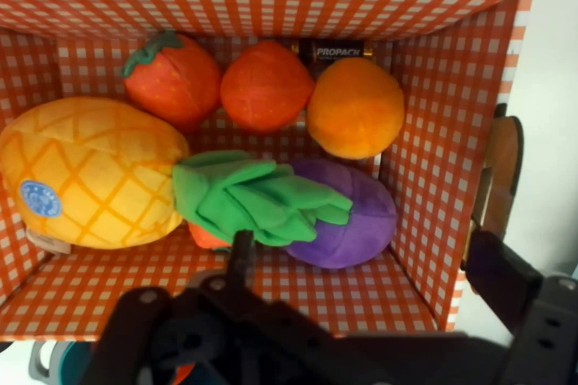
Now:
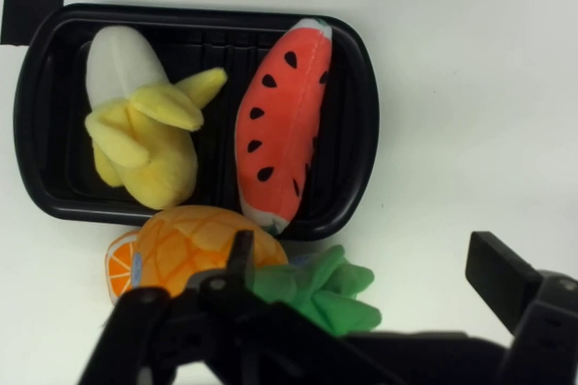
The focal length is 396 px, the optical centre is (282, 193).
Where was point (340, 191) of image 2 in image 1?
out of view
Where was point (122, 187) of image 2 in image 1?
out of view
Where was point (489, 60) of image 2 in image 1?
out of view
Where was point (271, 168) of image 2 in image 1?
out of view
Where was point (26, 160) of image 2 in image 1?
out of view
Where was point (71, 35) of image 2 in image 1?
out of view
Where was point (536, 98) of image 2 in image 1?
out of view
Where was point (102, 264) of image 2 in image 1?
out of view
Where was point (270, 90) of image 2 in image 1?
out of view
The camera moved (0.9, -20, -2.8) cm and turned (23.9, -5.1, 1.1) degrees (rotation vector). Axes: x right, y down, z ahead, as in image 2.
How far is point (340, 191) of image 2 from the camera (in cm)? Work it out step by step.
In image 1: out of view, so can't triangulate
Depth ≈ 27.3 cm
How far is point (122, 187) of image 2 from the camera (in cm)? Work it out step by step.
In image 1: out of view, so can't triangulate
Depth ≈ 30.2 cm
